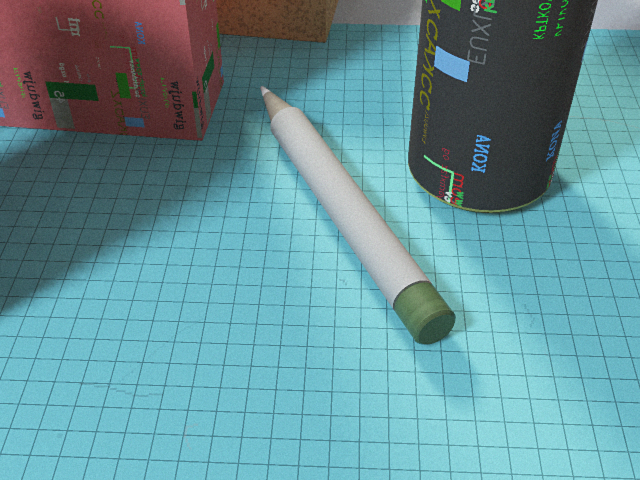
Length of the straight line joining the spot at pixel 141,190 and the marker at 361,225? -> Approximately 8.6 centimetres.
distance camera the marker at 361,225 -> It's 26.6 centimetres away.
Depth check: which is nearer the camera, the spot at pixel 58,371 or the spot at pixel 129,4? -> It's the spot at pixel 58,371.
